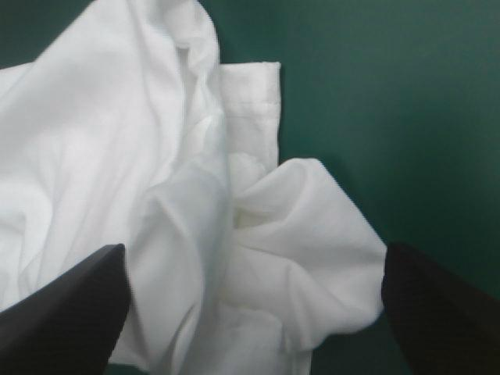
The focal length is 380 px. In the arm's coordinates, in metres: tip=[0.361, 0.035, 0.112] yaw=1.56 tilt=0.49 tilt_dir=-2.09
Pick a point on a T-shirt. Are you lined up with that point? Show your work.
T-shirt: pixel (94, 140)
Going straight down, the gripper lands at: (281, 246)
Offset right in the picture ≈ -0.090 m
Offset up in the picture ≈ 0.036 m
Picture right, in the arm's axes = (cos(yaw), sin(yaw)) = (cos(1.56), sin(1.56)) = (0.011, 1.000)
Picture up, in the arm's axes = (-sin(yaw), cos(yaw)) = (-1.000, 0.011)
Move = offset right · picture right + offset up · picture up = -0.090 · (0.011, 1.000) + 0.036 · (-1.000, 0.011) = (-0.037, -0.090) m
Target = tip + move = (0.361, 0.035) + (-0.037, -0.090) = (0.324, -0.055) m
Distance to move = √((-0.037)² + (-0.090)²) = 0.097 m
Lined up (within 0.02 m)? 0.097 ≥ 0.02, so no
